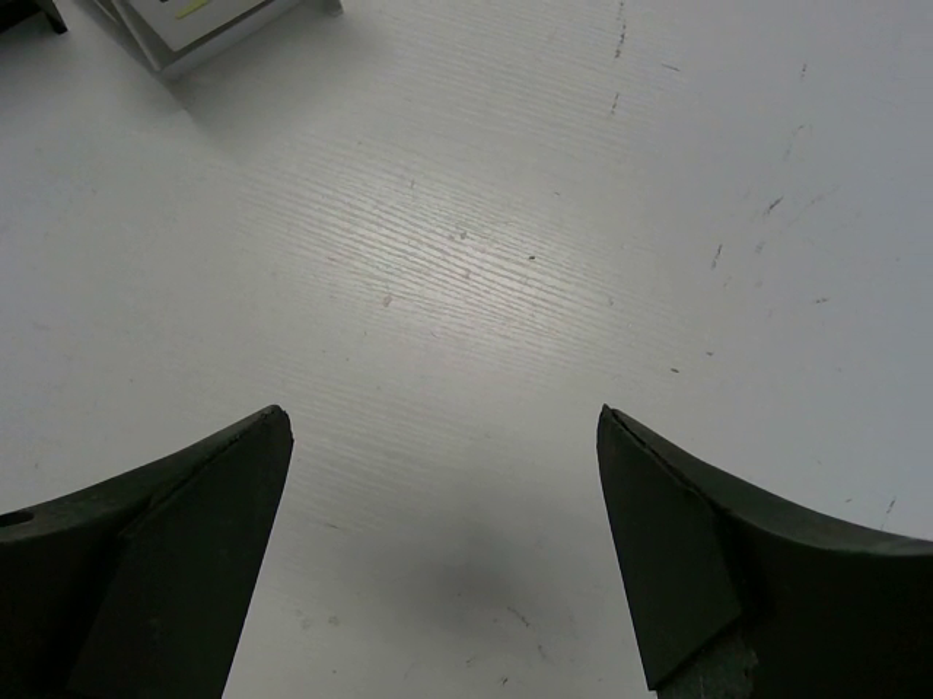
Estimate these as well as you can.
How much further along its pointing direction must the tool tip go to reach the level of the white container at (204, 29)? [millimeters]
242
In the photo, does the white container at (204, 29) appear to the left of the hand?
yes
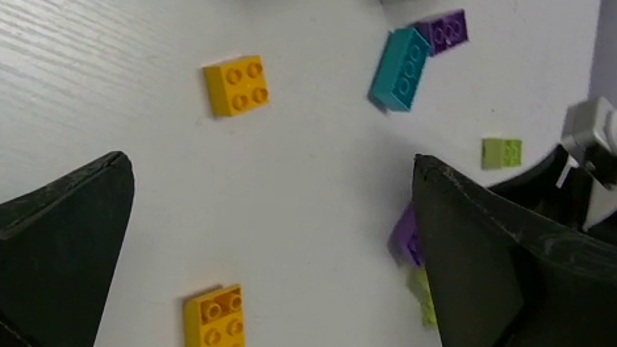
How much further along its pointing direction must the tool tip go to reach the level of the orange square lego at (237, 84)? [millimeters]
128
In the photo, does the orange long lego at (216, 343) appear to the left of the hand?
yes
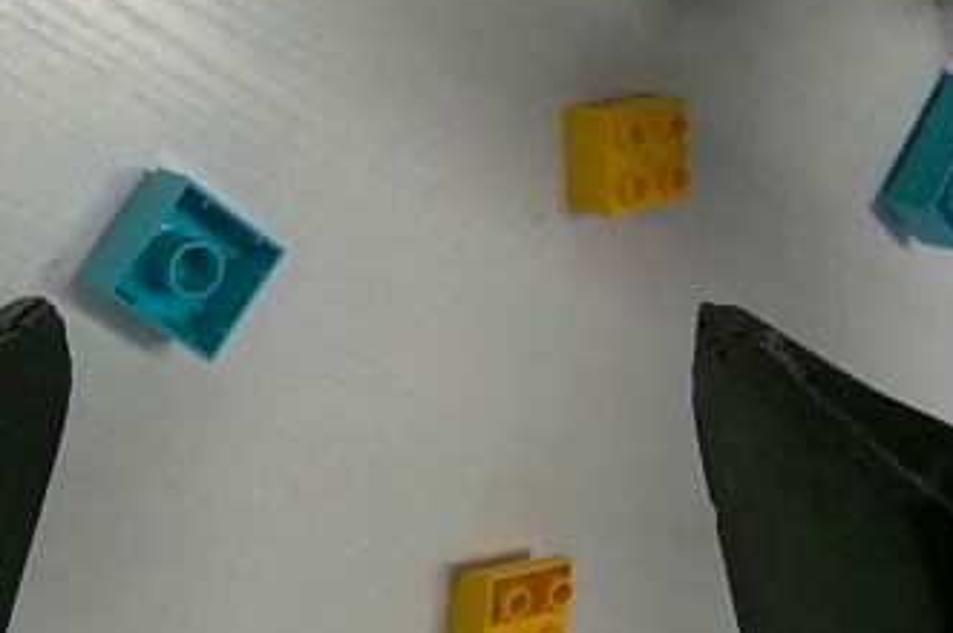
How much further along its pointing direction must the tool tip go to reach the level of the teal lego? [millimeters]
73
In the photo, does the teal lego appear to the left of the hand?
yes
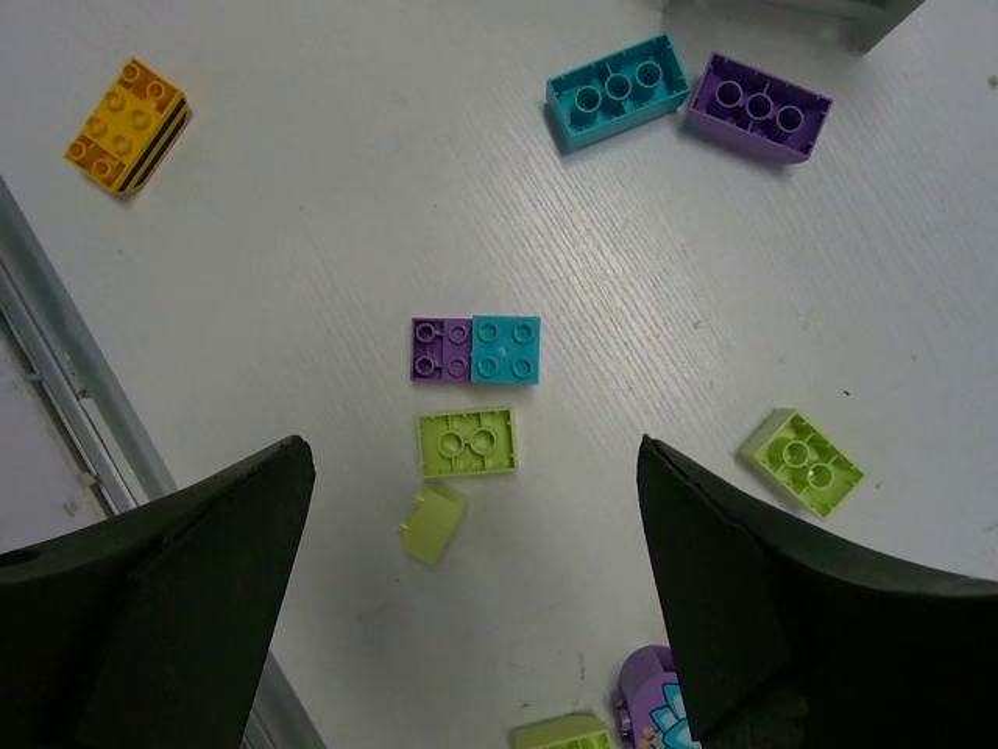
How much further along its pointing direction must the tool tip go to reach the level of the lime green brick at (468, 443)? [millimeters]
91
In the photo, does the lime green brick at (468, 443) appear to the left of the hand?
yes
